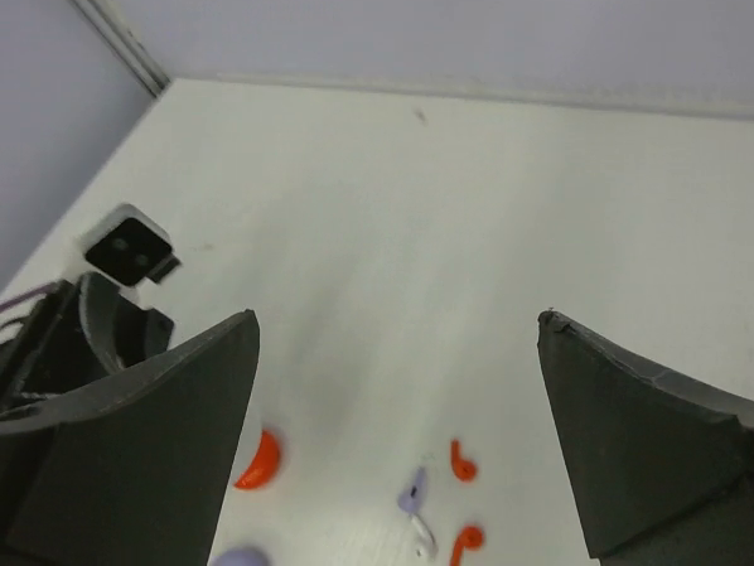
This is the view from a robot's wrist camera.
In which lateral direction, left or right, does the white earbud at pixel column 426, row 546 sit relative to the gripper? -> right
